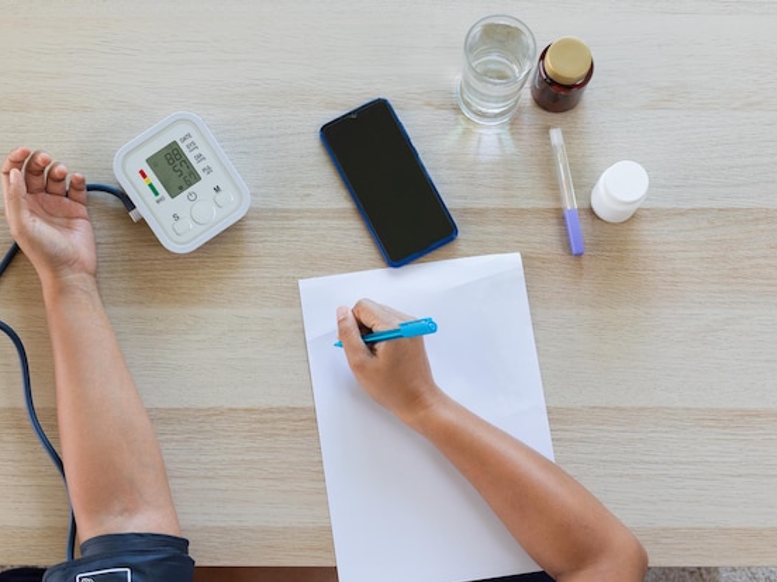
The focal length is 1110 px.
How far back from the lens is the white blood pressure monitor seen at [182, 182]?
Answer: around 1.032 m
For the log: distance between the smartphone seen at [389, 182] and the white blood pressure monitor seen at [182, 182]?
Answer: around 0.193 m
Is the brown medicine bottle seen at [562, 75] more than 0.7 m from where the picture was taken?
Answer: yes
What's the straight distance from the blue pen seen at [400, 332] over to the brown medicine bottle seen at [562, 75]?
Answer: around 0.277 m
What's the z-distance of the blue pen seen at [400, 332] from the camera?
Answer: around 0.954 m
